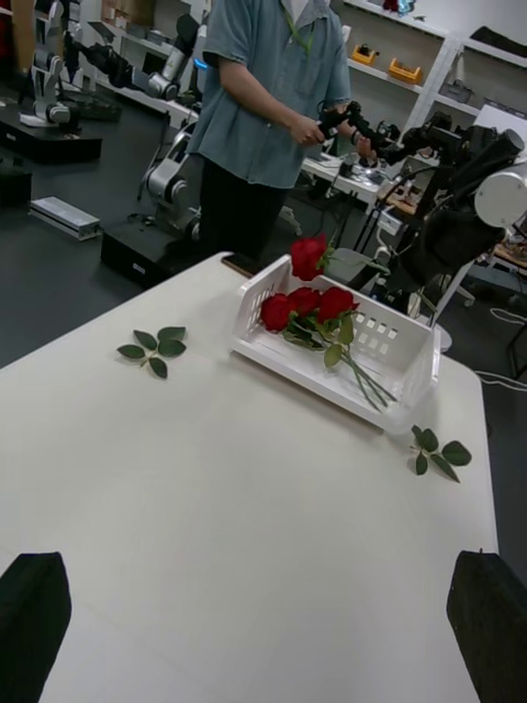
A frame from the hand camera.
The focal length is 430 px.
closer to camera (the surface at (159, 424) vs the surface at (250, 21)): surface at (159, 424)
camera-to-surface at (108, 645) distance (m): 0.38
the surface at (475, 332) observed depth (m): 3.36
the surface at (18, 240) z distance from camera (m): 2.31
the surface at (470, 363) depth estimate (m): 2.90
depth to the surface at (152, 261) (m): 2.23
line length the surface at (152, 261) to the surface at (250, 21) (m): 1.25
